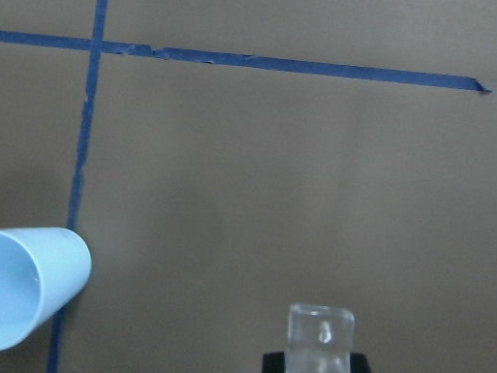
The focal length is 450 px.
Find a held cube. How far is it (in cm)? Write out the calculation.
Pixel: (321, 334)
Endpoints: (287, 337), (352, 343)
Span in the image = √((352 - 287)² + (343 - 337)²) = 65 px
Actual span ≈ 2.3 cm
Distance = focal length · actual span / span in the image = 450 · 2.3 / 65 = 15.9 cm
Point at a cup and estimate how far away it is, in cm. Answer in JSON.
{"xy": [15, 286], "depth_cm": 35.0}
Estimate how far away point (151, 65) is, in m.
0.37
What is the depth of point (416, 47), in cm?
35.0
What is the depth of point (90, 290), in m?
0.36
